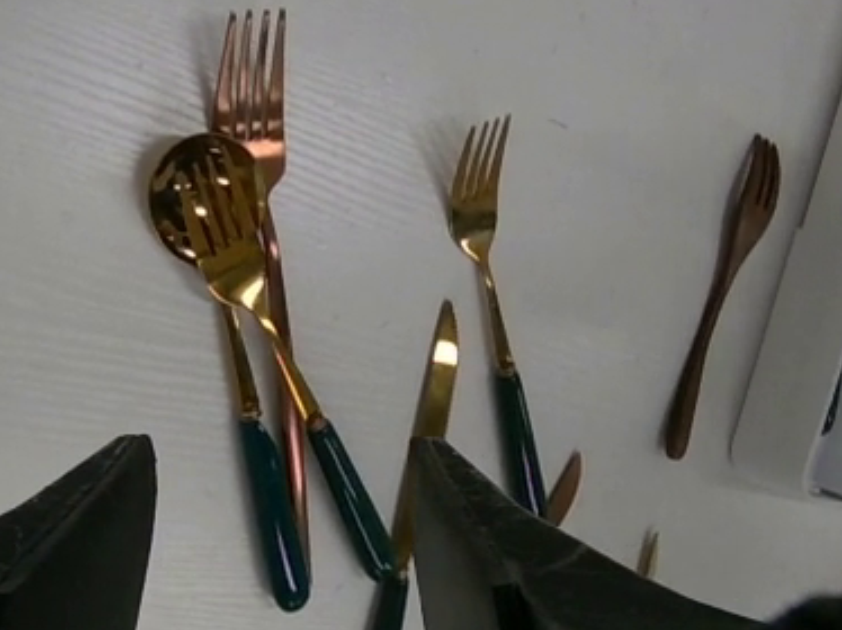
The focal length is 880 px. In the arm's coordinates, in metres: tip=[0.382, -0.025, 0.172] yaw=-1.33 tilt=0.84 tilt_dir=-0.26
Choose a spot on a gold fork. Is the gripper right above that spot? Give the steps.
Gold fork: at (221, 217)
Where the gripper would land: (61, 334)
Offset right in the image: about 0.052 m
Offset up in the image: about 0.038 m
Image right, in the arm's axes = (cos(yaw), sin(yaw)) = (cos(-1.33), sin(-1.33)) = (0.238, -0.971)
Image up, in the arm's axes = (-sin(yaw), cos(yaw)) = (0.971, 0.238)
Move = offset right * image right + offset up * image up = 0.052 * (0.238, -0.971) + 0.038 * (0.971, 0.238) = (0.049, -0.041) m
Goal = tip + move = (0.382, -0.025) + (0.049, -0.041) = (0.431, -0.066) m
Length of the move = sqrt(0.049^2 + (-0.041)^2) = 0.064 m
Lined up (within 0.02 m)? 0.064 >= 0.02, so no
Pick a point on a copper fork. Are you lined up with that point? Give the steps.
Copper fork: at (246, 111)
Where the gripper would land: (61, 334)
Offset right in the image: about 0.064 m
Offset up in the image: about 0.073 m
Image right, in the arm's axes = (cos(yaw), sin(yaw)) = (cos(-1.33), sin(-1.33)) = (0.238, -0.971)
Image up, in the arm's axes = (-sin(yaw), cos(yaw)) = (0.971, 0.238)
Move = offset right * image right + offset up * image up = 0.064 * (0.238, -0.971) + 0.073 * (0.971, 0.238) = (0.086, -0.045) m
Goal = tip + move = (0.382, -0.025) + (0.086, -0.045) = (0.468, -0.070) m
Length of the move = sqrt(0.086^2 + (-0.045)^2) = 0.097 m
Lined up (within 0.02 m)? 0.097 >= 0.02, so no
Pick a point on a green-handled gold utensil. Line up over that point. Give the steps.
Green-handled gold utensil: at (435, 397)
Where the gripper would land: (61, 334)
Offset right in the image: about 0.151 m
Offset up in the image: about -0.037 m
Image right, in the arm's axes = (cos(yaw), sin(yaw)) = (cos(-1.33), sin(-1.33)) = (0.238, -0.971)
Image up, in the arm's axes = (-sin(yaw), cos(yaw)) = (0.971, 0.238)
Move = offset right * image right + offset up * image up = 0.151 * (0.238, -0.971) + (-0.037) * (0.971, 0.238) = (0.000, -0.155) m
Goal = tip + move = (0.382, -0.025) + (0.000, -0.155) = (0.382, -0.180) m
Length of the move = sqrt(0.000^2 + (-0.155)^2) = 0.155 m
Lined up to begin with (within 0.02 m)? 0.155 >= 0.02, so no
